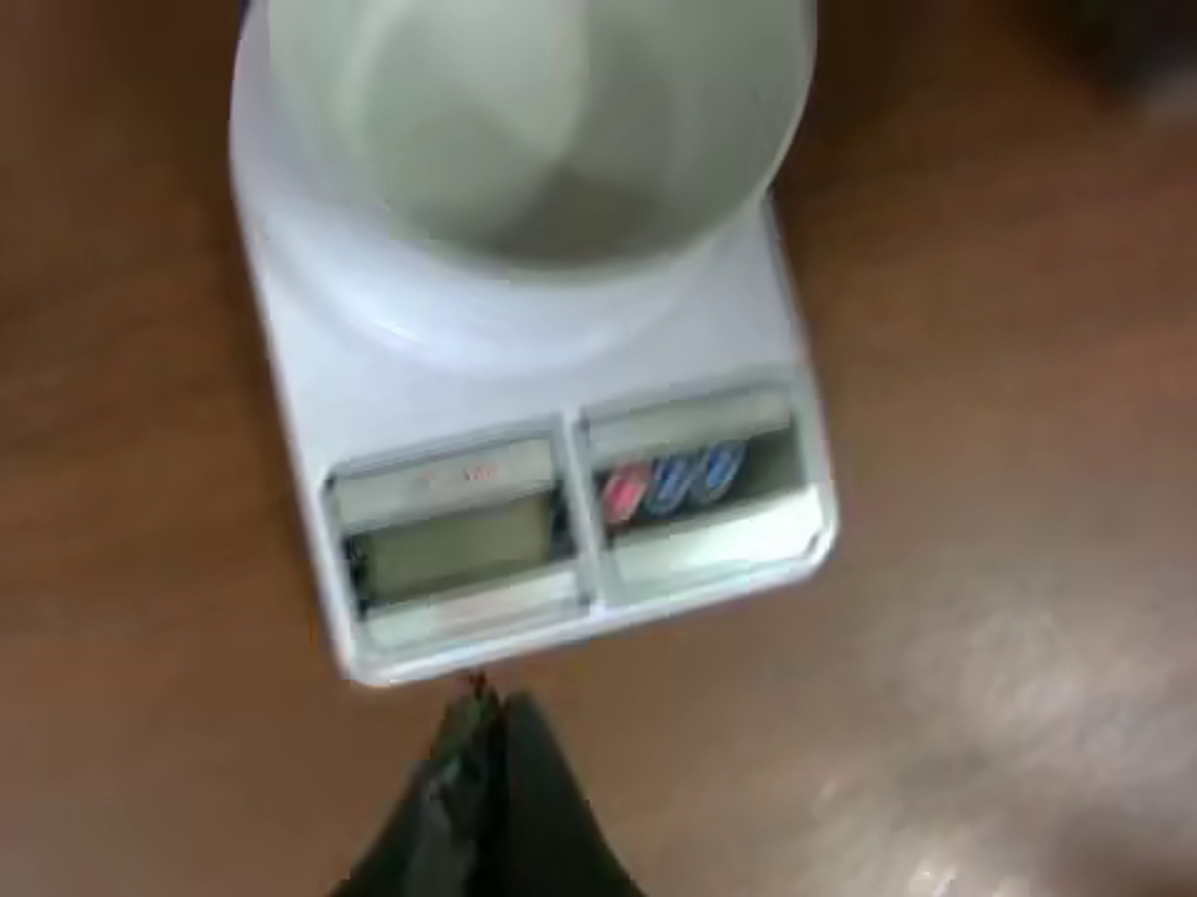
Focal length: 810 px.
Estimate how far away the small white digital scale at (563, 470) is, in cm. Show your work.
Physical size ≈ 15.3 cm
Opposite edges: (273, 356), (779, 248)
Size in the image = √((779 − 273)² + (356 − 248)²) = 517 px
Depth = focal length × physical size / size in the image = 810 × 15.3 / 517 = 24.0 cm
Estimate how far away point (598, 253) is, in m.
0.217
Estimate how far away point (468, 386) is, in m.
0.231
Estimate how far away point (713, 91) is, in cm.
21.0
